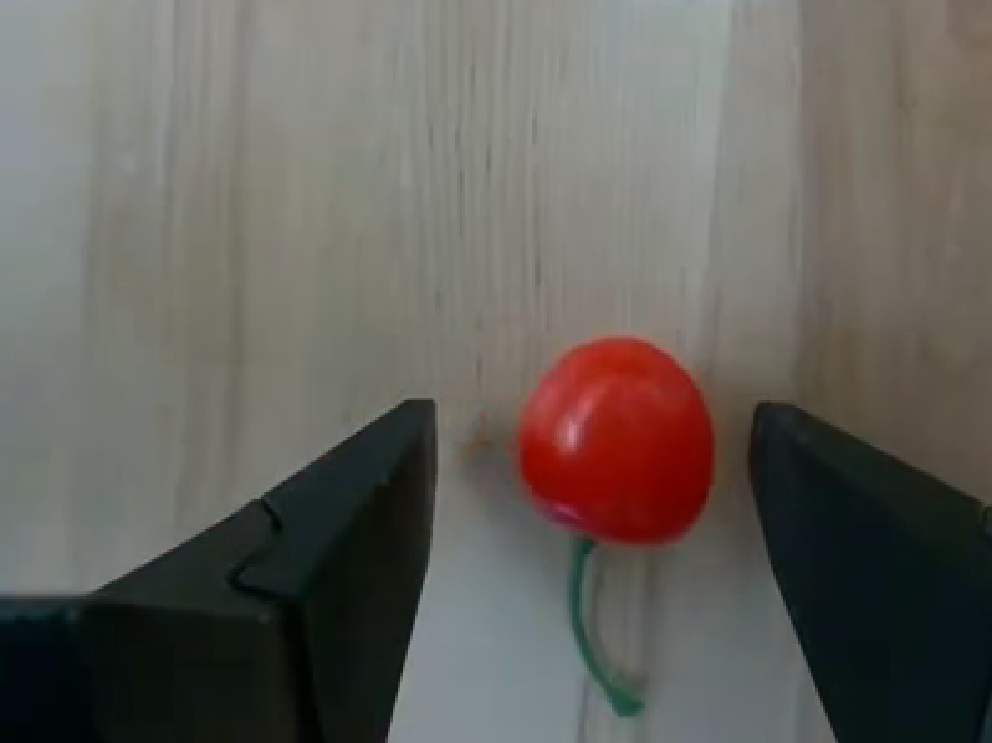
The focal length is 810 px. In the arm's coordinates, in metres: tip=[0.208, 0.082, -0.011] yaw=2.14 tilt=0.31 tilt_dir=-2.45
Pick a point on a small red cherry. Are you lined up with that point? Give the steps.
Small red cherry: pixel (612, 441)
Going straight down, the gripper lands at: (613, 444)
Error right in the image ≈ -0.001 m
Error up in the image ≈ 0.003 m
Image right, in the arm's axes = (cos(yaw), sin(yaw)) = (cos(2.14), sin(2.14)) = (-0.539, 0.842)
Image up, in the arm's axes = (-sin(yaw), cos(yaw)) = (-0.842, -0.539)
Move = error right * image right + error up * image up = -0.001 * (-0.539, 0.842) + 0.003 * (-0.842, -0.539) = (-0.002, -0.002) m
Target = tip + move = (0.208, 0.082) + (-0.002, -0.002) = (0.206, 0.080) m
Distance to move = sqrt((-0.002)^2 + (-0.002)^2) = 0.003 m
Lined up (within 0.02 m)? 0.003 < 0.02, so yes
